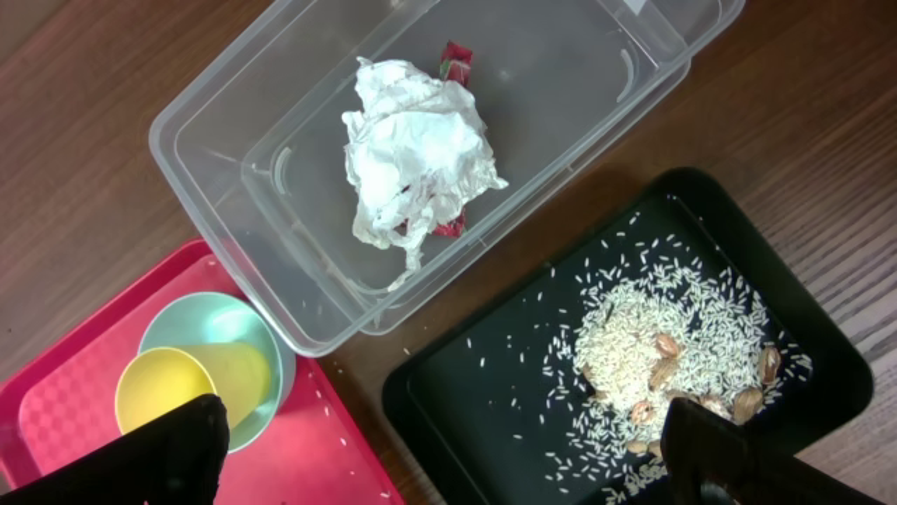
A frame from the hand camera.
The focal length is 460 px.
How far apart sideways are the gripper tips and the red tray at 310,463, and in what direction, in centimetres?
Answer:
Left by 10.9 cm
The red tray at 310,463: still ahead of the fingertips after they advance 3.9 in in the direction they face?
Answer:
Yes
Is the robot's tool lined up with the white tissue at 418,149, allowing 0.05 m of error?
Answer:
Yes
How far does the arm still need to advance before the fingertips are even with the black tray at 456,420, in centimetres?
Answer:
19.2 cm
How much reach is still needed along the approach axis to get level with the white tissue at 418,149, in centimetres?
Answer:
24.1 cm
